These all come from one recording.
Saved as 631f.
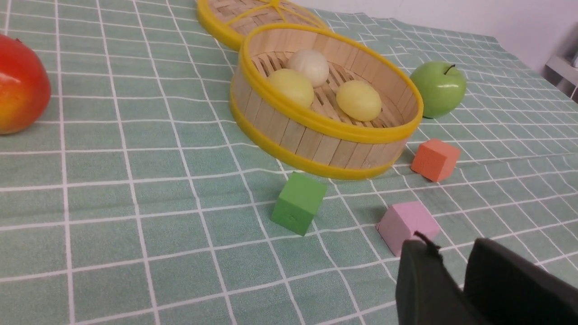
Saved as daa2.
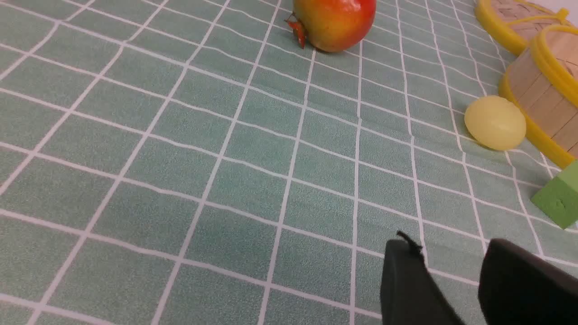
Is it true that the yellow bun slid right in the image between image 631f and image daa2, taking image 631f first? yes
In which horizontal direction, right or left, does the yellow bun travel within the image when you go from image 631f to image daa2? right
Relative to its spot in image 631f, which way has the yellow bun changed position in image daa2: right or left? right
